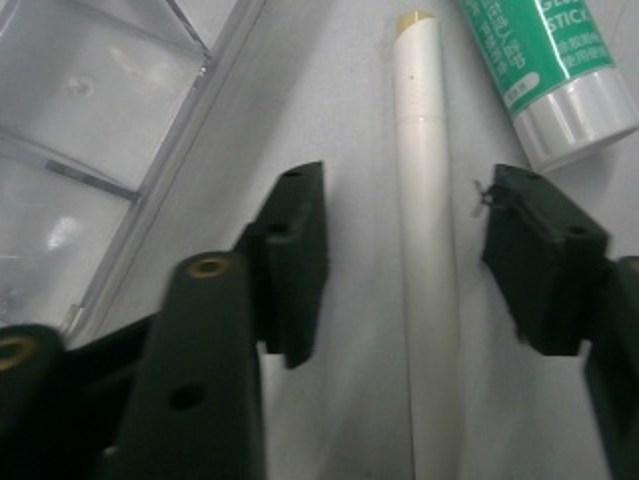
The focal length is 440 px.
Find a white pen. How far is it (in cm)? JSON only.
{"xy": [426, 201], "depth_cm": 10.2}
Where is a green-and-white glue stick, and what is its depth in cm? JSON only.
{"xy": [546, 69], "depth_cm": 9.2}
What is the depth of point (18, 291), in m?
0.108
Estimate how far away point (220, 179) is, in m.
0.112
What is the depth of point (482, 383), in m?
0.107
